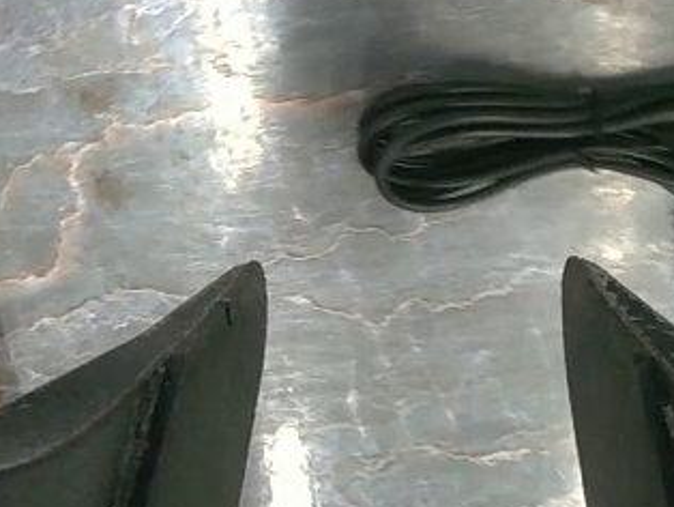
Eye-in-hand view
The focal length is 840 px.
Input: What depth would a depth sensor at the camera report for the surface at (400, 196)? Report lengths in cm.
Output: The surface at (400, 196) sits about 20.6 centimetres away.
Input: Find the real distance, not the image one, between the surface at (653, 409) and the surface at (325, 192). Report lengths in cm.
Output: That's roughly 14.3 centimetres.
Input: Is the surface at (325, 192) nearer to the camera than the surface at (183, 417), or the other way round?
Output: The surface at (183, 417) is closest.
